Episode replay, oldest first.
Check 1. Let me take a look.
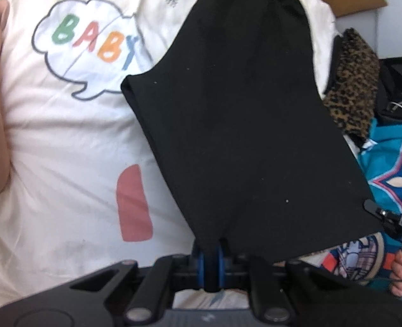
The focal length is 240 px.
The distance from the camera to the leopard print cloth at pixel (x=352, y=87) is 432 millimetres.
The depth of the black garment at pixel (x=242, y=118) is 298 millimetres.
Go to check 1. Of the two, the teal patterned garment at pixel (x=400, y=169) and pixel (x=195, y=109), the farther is the teal patterned garment at pixel (x=400, y=169).
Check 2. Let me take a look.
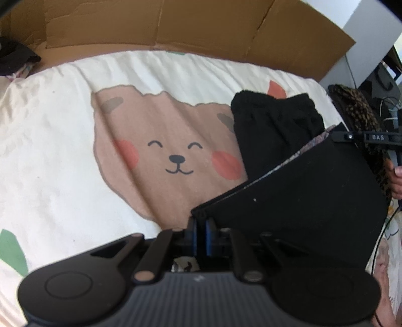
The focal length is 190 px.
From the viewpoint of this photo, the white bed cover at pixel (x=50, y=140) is 153 millimetres away.
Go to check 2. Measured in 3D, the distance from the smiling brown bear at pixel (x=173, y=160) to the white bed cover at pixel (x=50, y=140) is 146 millimetres.
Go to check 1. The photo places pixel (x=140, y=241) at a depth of 271 millimetres.
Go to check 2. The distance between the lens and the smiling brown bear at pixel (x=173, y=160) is 190 millimetres.
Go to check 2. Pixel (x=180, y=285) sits 53 millimetres from the camera.
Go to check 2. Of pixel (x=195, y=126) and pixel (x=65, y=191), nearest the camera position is pixel (x=65, y=191).
